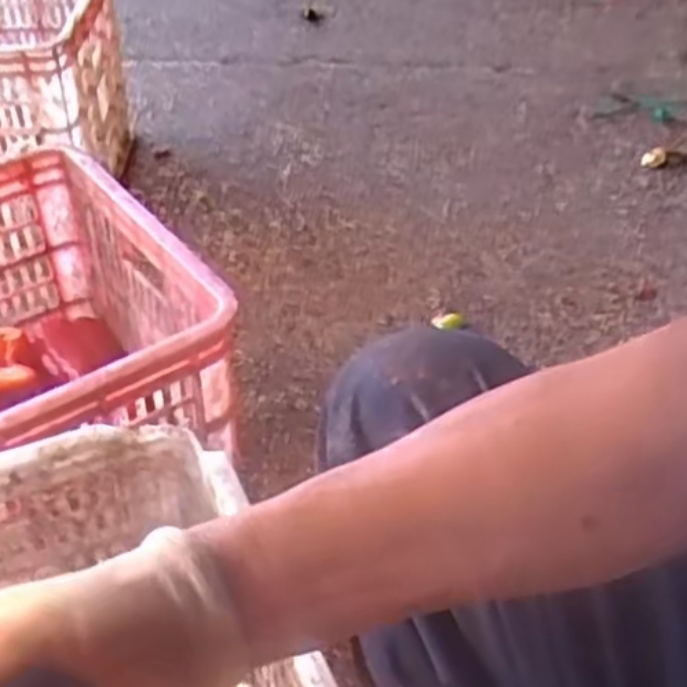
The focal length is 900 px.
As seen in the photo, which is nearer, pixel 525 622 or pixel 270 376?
pixel 525 622

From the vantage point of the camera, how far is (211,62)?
4.136 feet

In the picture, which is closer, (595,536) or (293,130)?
(595,536)

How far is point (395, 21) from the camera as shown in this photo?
51.03 inches

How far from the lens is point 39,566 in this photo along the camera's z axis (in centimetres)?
65.2

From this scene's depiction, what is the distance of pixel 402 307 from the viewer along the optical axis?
1072 mm

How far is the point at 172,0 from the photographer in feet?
4.285

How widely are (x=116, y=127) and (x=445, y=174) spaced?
0.413m

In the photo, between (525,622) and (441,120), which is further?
(441,120)

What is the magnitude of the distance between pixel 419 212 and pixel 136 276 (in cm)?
43.0

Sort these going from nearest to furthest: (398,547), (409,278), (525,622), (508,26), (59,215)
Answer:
(398,547) → (525,622) → (59,215) → (409,278) → (508,26)

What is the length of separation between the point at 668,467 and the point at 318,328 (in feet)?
2.280

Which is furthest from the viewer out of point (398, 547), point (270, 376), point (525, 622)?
point (270, 376)

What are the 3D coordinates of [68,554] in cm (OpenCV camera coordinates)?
(-21.2, 16.2, 66.2)

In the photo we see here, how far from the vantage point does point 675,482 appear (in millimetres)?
360

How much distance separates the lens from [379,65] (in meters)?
1.311

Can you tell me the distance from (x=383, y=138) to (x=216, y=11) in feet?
1.010

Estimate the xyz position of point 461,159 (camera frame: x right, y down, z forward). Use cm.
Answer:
(14.1, -22.5, 116.3)

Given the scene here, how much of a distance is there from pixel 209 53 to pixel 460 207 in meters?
0.426

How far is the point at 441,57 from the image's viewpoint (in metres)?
1.268

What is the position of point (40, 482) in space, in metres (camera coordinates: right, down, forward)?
(-0.208, 0.095, 0.591)

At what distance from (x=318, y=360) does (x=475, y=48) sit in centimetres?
48.8

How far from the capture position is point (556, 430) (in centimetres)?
35.0
